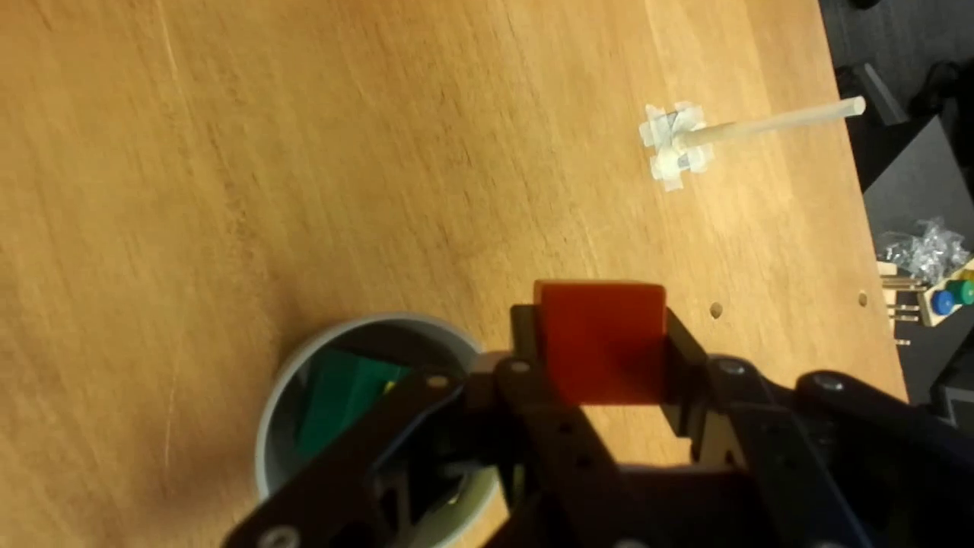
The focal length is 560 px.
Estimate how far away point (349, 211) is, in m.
0.238
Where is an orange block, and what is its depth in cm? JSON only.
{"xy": [599, 317], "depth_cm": 15.3}
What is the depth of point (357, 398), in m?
0.201
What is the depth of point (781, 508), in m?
0.076
